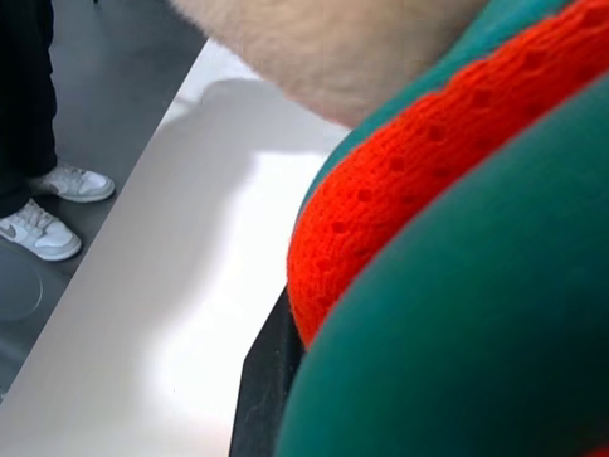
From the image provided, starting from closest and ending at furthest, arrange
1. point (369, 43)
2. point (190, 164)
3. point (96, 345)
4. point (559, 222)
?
point (559, 222)
point (369, 43)
point (96, 345)
point (190, 164)

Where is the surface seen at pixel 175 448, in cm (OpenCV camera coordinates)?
(-5.6, 9.5, 21.9)

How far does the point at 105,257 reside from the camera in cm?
28.8

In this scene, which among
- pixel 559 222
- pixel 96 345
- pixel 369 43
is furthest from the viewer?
pixel 96 345

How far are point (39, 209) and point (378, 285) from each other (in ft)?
3.696

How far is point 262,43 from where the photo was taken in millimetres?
82

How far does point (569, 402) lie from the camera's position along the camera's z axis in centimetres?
6.1

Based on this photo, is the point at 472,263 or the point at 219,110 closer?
the point at 472,263

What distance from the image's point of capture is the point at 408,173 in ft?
0.197

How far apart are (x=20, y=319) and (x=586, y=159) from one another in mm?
405

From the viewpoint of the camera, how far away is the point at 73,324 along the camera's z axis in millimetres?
257

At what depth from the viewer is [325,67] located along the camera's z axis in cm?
7.8

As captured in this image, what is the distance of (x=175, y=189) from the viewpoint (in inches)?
12.82

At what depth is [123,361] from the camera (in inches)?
9.62

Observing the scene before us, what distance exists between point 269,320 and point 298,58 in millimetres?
42

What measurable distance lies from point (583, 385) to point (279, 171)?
293 millimetres

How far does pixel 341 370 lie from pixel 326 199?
2.1 cm

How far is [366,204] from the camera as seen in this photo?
62mm

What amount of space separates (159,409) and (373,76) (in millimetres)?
201

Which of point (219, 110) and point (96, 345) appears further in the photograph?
point (219, 110)

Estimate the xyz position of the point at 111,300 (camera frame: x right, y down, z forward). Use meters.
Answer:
(-0.103, 0.038, 0.268)

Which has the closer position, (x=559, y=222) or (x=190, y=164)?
(x=559, y=222)

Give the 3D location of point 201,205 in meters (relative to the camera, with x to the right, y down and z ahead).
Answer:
(-0.065, -0.015, 0.317)
